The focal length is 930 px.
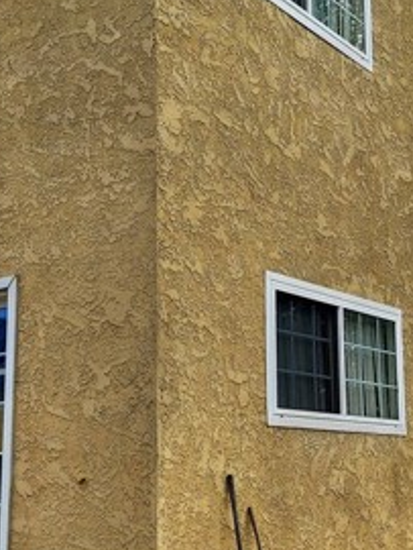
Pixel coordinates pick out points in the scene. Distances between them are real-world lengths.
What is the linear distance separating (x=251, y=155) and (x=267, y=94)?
535 mm

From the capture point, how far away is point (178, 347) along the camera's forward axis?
17.3 ft

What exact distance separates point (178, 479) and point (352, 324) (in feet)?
8.06

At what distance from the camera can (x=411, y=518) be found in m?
7.33

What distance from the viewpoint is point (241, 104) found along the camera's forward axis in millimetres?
6157

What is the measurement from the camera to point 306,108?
6831mm

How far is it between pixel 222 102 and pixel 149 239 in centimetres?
122

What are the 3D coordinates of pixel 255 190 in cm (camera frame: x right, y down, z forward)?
(32, -56, 616)

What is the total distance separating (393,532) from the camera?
7039 mm

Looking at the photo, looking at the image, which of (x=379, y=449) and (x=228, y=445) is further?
(x=379, y=449)

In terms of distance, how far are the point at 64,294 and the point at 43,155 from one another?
0.95 metres

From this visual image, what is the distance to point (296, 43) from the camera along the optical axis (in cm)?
685

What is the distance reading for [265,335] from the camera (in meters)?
6.02

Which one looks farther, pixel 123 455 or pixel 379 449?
pixel 379 449

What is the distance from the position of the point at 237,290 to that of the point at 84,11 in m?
2.02

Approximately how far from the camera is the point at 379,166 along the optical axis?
771 cm

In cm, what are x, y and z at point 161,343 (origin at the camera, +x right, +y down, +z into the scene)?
(-25, 38, 516)

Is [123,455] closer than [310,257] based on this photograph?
Yes

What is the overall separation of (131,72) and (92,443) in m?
2.21

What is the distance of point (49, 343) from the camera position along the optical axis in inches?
222

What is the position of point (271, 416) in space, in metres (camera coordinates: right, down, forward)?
(0.42, 0.91, 5.94)
